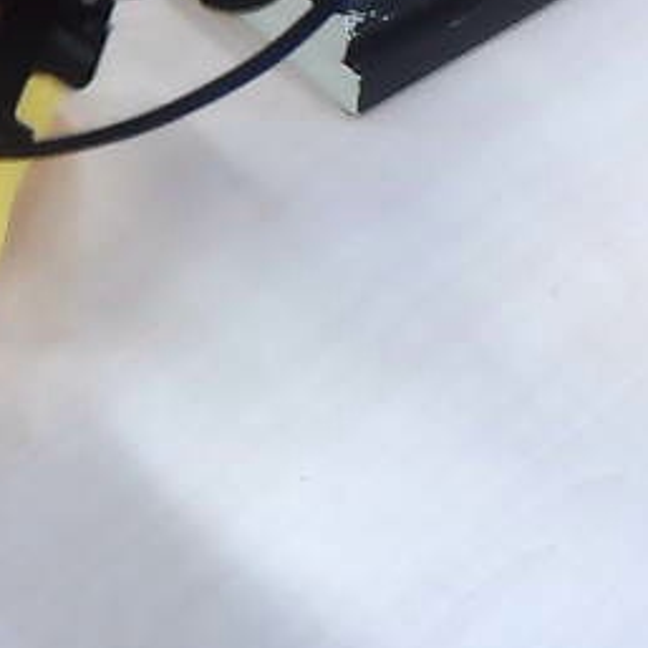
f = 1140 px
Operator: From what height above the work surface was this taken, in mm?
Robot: 434 mm
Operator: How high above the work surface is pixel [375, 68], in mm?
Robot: 28 mm
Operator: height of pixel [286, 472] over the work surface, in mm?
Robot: 0 mm
